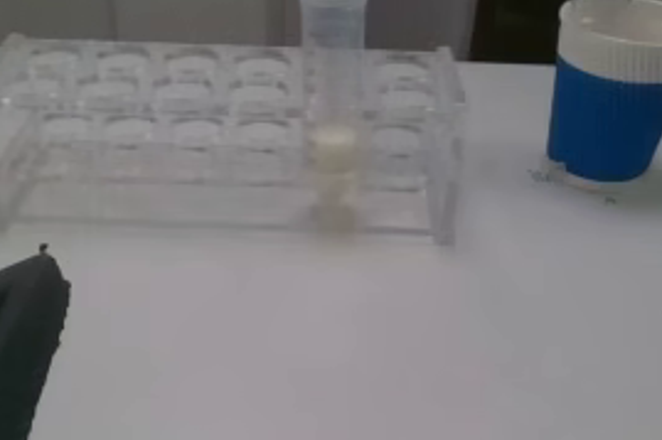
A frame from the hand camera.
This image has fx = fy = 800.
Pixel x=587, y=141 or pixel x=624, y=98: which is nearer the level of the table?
pixel x=587, y=141
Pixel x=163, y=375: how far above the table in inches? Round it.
about 0 in
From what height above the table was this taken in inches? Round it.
about 9 in
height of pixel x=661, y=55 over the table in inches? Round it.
about 3 in
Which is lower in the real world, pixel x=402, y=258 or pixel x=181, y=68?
pixel x=402, y=258
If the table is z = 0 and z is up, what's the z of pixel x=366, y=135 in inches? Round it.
about 2 in
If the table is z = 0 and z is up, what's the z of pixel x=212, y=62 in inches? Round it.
about 3 in
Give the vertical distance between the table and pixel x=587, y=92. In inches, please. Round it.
about 2 in
